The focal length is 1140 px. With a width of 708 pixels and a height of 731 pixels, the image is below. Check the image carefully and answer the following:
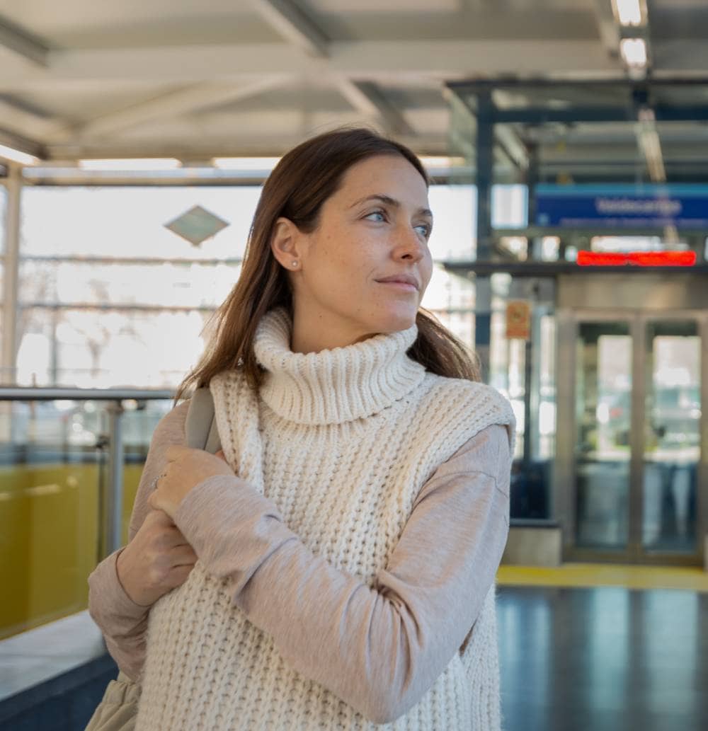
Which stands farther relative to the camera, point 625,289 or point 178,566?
point 625,289

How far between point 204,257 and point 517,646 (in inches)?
483

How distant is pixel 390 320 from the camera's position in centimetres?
139

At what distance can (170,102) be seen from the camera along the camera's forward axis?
1315 cm

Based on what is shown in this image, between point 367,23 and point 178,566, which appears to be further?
point 367,23

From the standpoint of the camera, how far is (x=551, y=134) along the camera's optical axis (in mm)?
10383

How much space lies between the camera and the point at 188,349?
17875 millimetres

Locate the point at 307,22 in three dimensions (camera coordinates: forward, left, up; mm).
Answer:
(10086, 409, 3020)

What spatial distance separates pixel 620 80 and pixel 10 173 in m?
10.4

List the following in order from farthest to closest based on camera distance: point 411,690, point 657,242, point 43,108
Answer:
point 43,108 → point 657,242 → point 411,690

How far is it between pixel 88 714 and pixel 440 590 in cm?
308

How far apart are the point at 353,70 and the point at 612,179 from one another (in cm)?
264

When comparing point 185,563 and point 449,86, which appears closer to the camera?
point 185,563

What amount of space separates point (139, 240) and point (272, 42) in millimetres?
7286

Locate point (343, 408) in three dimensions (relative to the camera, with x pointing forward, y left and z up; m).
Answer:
(1.37, 0.01, -0.05)

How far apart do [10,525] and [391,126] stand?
999 centimetres

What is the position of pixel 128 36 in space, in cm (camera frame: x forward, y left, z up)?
(1087, 214, 313)

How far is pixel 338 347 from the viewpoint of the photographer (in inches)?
57.6

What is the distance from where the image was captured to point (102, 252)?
17.6 metres

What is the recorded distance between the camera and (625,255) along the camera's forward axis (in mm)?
10023

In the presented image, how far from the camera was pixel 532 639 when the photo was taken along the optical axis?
6379 mm

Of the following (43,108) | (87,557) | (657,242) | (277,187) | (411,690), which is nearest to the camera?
(411,690)

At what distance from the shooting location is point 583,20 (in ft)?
32.4
